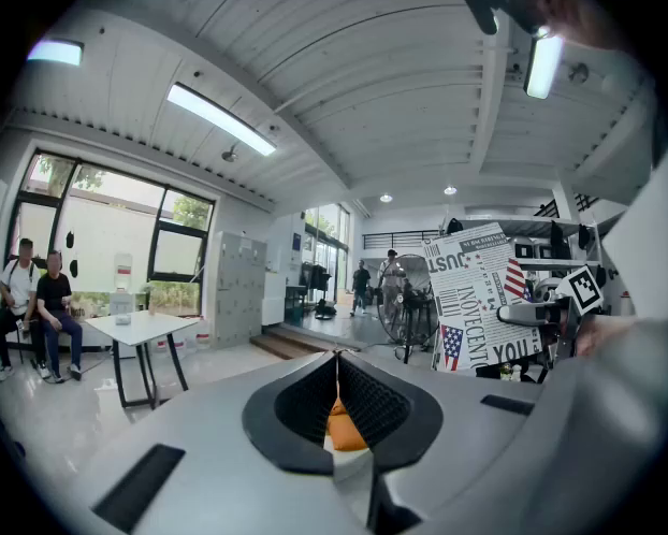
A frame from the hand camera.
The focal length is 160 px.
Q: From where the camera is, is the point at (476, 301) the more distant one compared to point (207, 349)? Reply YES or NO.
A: NO
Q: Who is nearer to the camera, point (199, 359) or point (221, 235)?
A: point (199, 359)
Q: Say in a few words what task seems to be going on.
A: Gripping or handling an orange object
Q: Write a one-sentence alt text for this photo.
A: A fisheye view over a gripper's dark jaws shows a bright room with a white table, large windows, lockers and several people.
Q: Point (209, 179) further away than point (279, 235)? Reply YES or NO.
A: NO
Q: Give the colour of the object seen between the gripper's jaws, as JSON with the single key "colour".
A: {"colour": "orange"}
